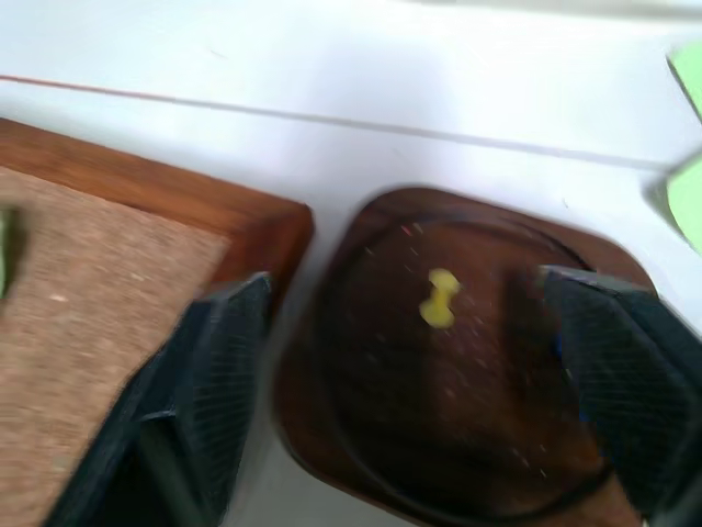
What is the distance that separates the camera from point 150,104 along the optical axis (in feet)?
0.58

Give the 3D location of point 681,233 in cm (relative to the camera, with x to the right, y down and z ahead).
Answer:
(10.8, -1.0, 13.7)

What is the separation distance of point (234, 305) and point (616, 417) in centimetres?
7.0

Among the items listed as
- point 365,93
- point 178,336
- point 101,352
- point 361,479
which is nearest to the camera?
point 178,336

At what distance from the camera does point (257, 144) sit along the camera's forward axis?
0.534 ft

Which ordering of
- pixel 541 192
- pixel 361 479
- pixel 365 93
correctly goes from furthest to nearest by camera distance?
1. pixel 365 93
2. pixel 541 192
3. pixel 361 479

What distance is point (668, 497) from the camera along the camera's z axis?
0.06 m

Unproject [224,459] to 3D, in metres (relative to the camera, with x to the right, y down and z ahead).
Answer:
(-0.020, 0.032, 0.071)

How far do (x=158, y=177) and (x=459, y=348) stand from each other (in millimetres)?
114

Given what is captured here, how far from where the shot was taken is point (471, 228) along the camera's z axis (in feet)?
0.43

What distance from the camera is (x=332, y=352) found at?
11.4 centimetres

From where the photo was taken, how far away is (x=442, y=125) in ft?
0.55

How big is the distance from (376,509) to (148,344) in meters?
0.07

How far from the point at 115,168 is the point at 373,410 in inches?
4.77

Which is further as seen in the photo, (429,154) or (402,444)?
(429,154)

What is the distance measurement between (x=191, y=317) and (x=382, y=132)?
0.388ft

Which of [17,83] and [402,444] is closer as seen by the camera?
[402,444]

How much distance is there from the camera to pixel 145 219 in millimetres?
142

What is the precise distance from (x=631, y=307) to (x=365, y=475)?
0.216 feet

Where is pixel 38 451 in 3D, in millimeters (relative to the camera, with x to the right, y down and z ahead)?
(-77, 47, 107)

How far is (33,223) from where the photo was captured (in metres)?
0.14

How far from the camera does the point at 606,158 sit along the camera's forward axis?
0.509ft

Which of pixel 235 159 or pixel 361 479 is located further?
pixel 235 159
